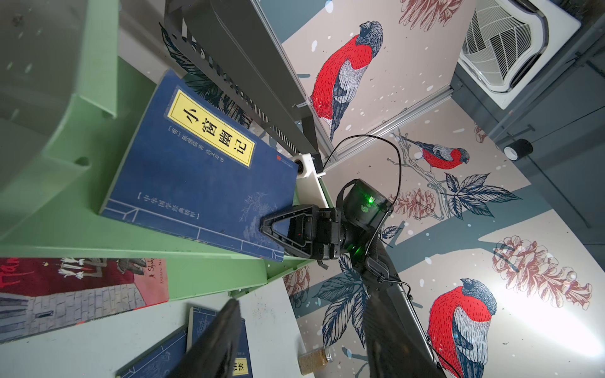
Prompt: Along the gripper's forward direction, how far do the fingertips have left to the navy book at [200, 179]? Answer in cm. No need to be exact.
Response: About 12 cm.

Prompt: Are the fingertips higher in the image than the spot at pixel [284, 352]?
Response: Yes.

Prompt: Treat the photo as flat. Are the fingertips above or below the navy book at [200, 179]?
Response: Below.

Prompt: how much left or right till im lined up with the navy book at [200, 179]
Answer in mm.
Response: Left: 94 mm.

